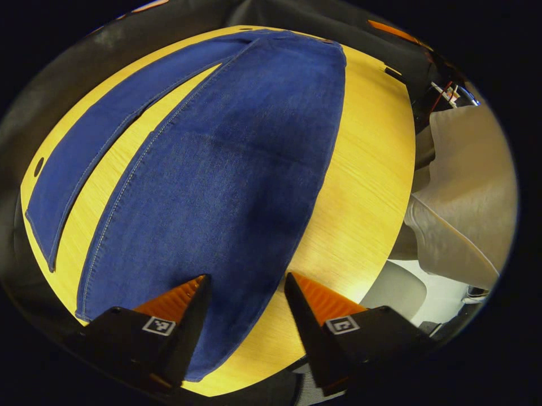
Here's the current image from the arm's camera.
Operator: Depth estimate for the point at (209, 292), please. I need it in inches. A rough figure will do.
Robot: 5
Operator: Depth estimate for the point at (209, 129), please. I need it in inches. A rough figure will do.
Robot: 6
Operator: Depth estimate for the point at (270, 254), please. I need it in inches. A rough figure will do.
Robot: 6
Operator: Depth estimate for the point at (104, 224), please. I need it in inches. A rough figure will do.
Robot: 5
